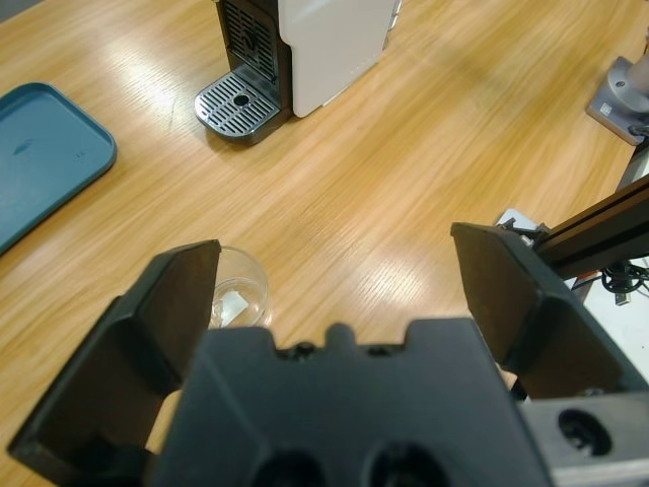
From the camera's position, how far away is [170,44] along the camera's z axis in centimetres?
40.9

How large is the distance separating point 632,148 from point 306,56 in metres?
0.516

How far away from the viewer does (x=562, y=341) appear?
72 millimetres

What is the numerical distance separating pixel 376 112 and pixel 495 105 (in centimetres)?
18.7

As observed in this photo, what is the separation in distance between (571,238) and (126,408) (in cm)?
34.1

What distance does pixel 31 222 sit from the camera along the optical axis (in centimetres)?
29.9

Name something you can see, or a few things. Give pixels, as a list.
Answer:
- glass [240,300]

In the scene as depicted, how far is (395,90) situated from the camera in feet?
1.418

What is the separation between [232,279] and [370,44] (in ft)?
1.147

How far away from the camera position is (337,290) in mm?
326

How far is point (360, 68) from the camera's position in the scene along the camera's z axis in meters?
0.416

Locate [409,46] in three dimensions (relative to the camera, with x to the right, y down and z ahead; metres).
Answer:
(0.121, -0.338, 0.466)

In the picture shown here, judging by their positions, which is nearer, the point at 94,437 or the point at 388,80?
the point at 94,437

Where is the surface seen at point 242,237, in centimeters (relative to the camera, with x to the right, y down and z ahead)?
(-9.8, -2.8, 33.2)

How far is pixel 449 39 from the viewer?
0.485 metres

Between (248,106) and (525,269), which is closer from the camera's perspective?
(525,269)

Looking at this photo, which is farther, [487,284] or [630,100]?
[630,100]

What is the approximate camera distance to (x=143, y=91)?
37.8 cm
